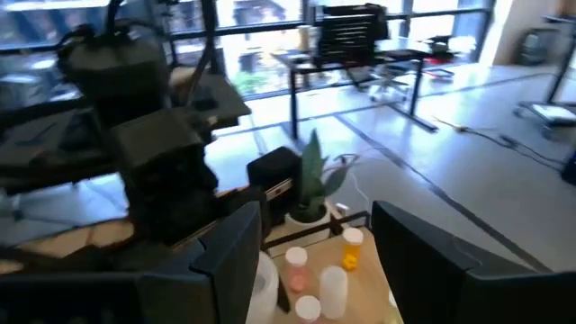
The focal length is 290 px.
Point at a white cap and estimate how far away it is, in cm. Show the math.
Location: (307, 306)
Edges: (295, 308), (319, 308)
Size in pixels = 319 - 295 = 24 px
Physical size ≈ 2.5 cm
Distance = focal length · physical size / size in pixels = 290 · 2.5 / 24 = 30.2 cm
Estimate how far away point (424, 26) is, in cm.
447.2
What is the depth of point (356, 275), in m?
0.406
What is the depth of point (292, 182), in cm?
25.0
